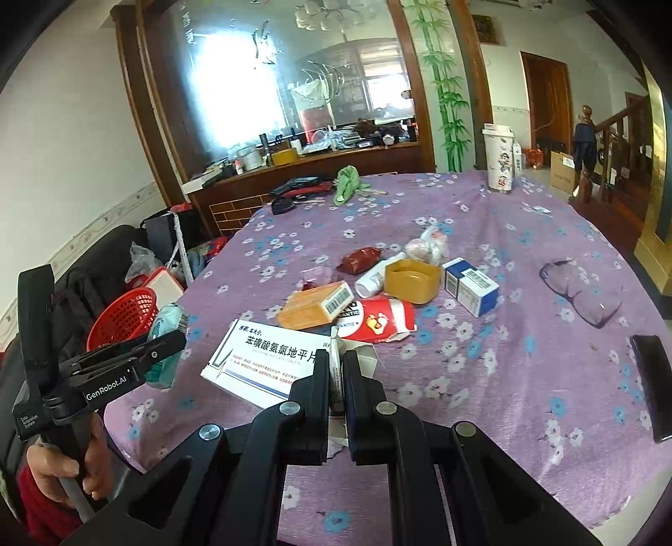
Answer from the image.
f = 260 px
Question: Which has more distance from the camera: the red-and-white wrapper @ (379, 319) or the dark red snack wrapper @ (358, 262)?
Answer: The dark red snack wrapper.

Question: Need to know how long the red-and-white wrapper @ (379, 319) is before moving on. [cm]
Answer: Approx. 9.1 centimeters.

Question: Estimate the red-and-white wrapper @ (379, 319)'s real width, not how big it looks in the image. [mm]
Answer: Approx. 51 millimeters.

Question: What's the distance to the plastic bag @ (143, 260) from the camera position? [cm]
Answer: Approx. 100.8 centimeters.

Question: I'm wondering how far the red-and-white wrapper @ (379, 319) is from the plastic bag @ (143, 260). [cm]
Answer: Approx. 122.3 centimeters.

